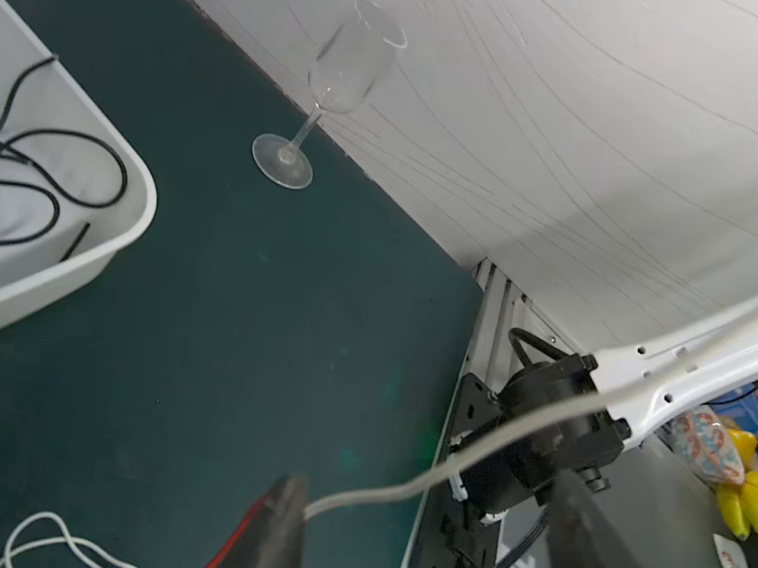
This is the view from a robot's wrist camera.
What's the left-right separation from the fingertips to the white bin at (128,217)?
Answer: left by 19 centimeters
if the hand moves 10 centimeters straight ahead, does it still fall short of the white bin at (128,217)
(yes/no)
Answer: yes
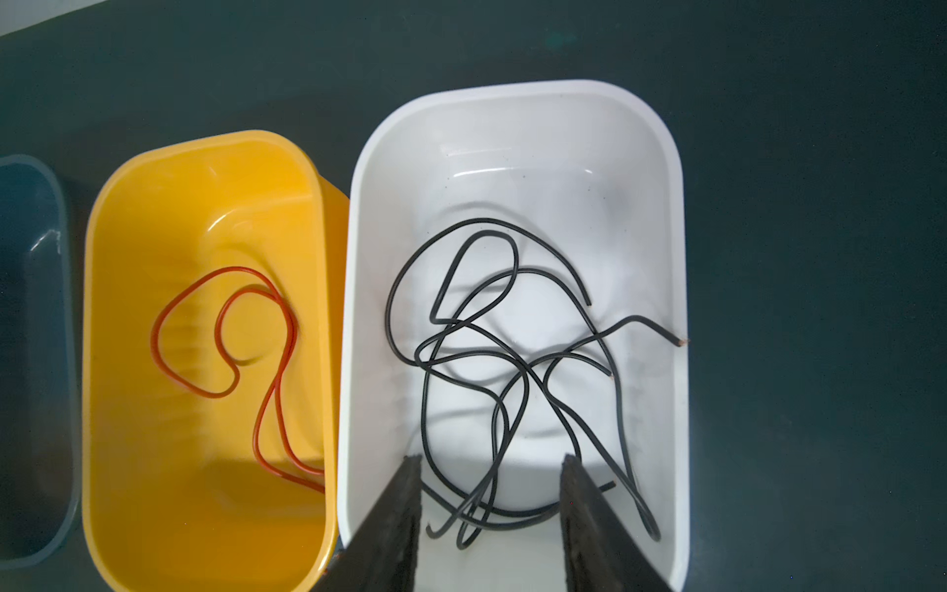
if the hand moves 9 centimeters straight ahead, does it still fall short of the white bin at (512,89)
(yes/no)
Answer: yes
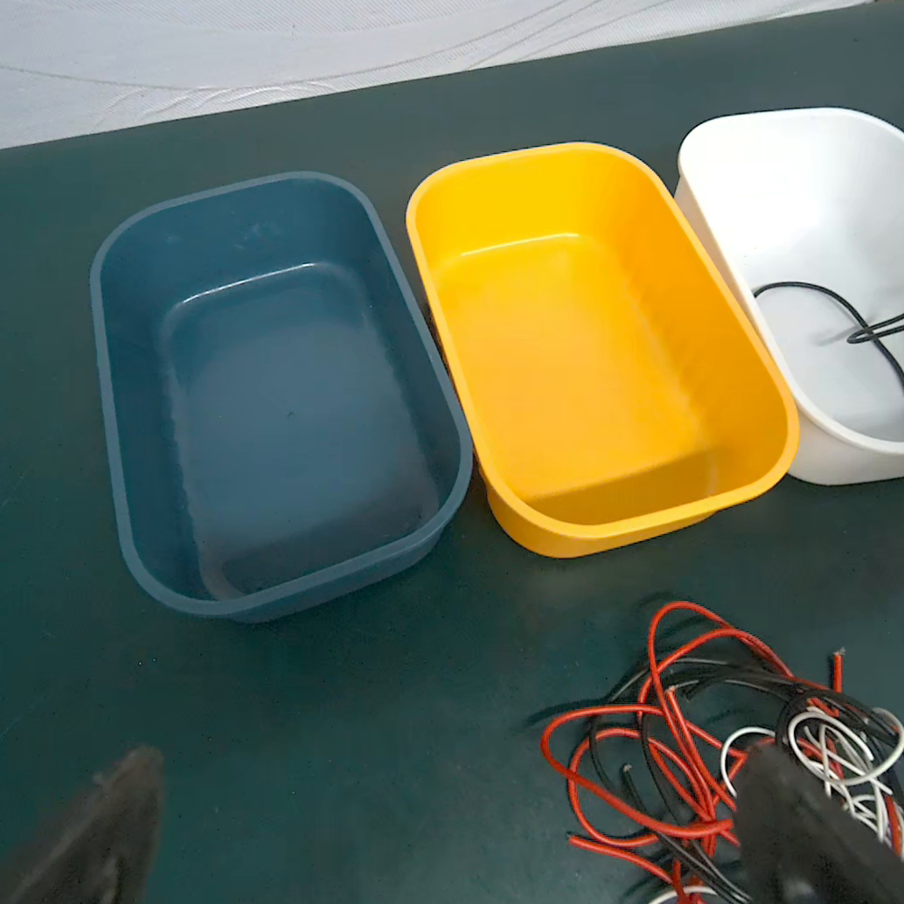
if the hand moves 13 centimeters straight ahead, does it still fall short of the white bin at (886,469)
(yes/no)
Answer: yes
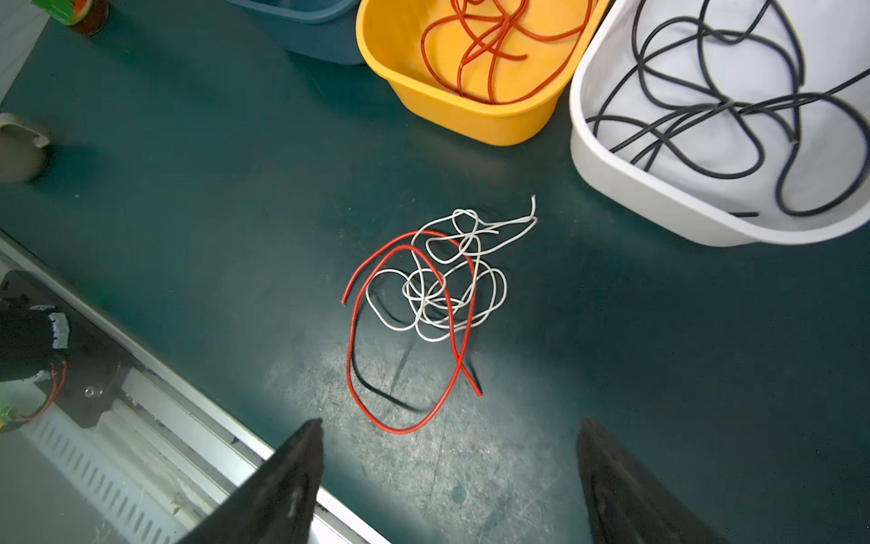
if the hand moves 8 centimeters straight ahead, does it still fall short of the yellow bin at (470,117)
(yes/no)
Answer: yes
